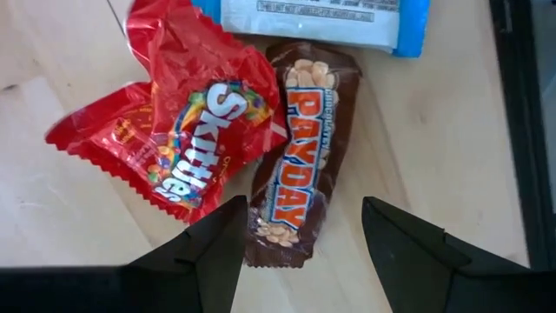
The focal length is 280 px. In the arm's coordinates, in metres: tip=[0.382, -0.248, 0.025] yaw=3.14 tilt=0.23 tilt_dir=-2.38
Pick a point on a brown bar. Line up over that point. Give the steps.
Brown bar: at (292, 165)
Going straight down, the gripper lands at: (304, 206)
Offset right in the picture ≈ -0.006 m
Offset up in the picture ≈ 0.016 m
Picture right, in the arm's axes = (cos(yaw), sin(yaw)) = (cos(3.14), sin(3.14)) = (-1.000, 0.002)
Picture up, in the arm's axes = (-sin(yaw), cos(yaw)) = (-0.002, -1.000)
Move = offset right × picture right + offset up × picture up = -0.006 × (-1.000, 0.002) + 0.016 × (-0.002, -1.000) = (0.006, -0.016) m
Target = tip + move = (0.382, -0.248) + (0.006, -0.016) = (0.388, -0.264) m
Distance to move = √(0.006² + (-0.016)²) = 0.017 m
Lined up to begin with (within 0.02 m)? 0.017 < 0.02, so yes
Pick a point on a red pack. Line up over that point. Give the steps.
Red pack: at (188, 138)
Going straight down, the gripper lands at: (304, 206)
Offset right in the picture ≈ -0.042 m
Offset up in the picture ≈ 0.028 m
Picture right, in the arm's axes = (cos(yaw), sin(yaw)) = (cos(3.14), sin(3.14)) = (-1.000, 0.002)
Picture up, in the arm's axes = (-sin(yaw), cos(yaw)) = (-0.002, -1.000)
Move = offset right × picture right + offset up × picture up = -0.042 × (-1.000, 0.002) + 0.028 × (-0.002, -1.000) = (0.042, -0.028) m
Target = tip + move = (0.382, -0.248) + (0.042, -0.028) = (0.424, -0.276) m
Distance to move = √(0.042² + (-0.028)²) = 0.050 m
Lined up to begin with (within 0.02 m)? 0.050 ≥ 0.02, so no
